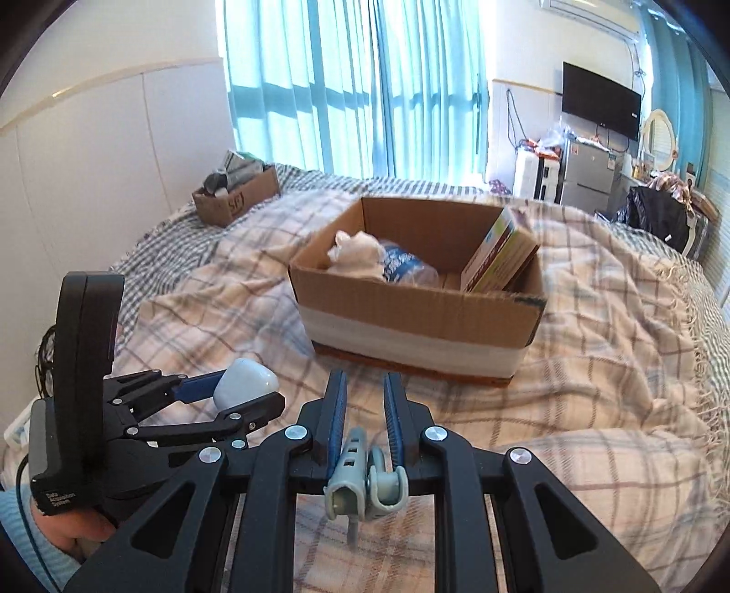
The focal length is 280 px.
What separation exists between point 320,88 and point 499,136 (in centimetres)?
140.8

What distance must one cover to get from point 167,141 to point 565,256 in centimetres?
99.7

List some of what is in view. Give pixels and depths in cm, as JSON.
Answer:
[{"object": "blue-printed bag", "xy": [404, 267], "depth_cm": 30.3}, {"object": "box", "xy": [411, 315], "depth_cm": 21.7}]

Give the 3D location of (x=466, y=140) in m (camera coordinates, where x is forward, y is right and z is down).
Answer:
(1.938, 0.839, -1.374)

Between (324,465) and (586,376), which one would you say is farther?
(586,376)

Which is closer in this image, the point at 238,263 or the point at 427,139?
the point at 238,263

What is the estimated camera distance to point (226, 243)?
1.564 ft

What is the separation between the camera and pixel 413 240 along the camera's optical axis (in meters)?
0.377

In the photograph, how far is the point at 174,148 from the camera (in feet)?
1.942

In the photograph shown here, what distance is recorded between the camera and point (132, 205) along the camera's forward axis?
525 millimetres

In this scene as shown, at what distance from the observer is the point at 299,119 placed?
1.152 m

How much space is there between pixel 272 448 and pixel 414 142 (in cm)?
252.1

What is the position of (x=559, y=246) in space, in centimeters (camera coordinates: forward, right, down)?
(39.1, 33.2, -10.2)

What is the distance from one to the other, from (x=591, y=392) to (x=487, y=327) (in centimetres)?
14.7

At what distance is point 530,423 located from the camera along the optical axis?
0.197 m

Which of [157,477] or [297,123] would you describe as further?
[297,123]

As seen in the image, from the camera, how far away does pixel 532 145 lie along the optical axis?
1.514 m

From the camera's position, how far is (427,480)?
0.062 m
